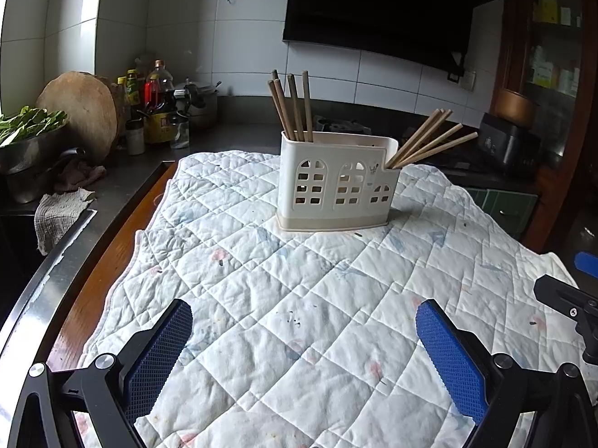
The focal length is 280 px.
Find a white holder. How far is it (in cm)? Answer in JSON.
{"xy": [335, 182], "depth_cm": 40.4}
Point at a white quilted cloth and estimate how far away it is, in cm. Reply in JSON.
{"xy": [305, 369], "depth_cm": 23.8}
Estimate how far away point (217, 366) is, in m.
0.229
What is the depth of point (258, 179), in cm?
59.4
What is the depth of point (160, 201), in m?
0.493
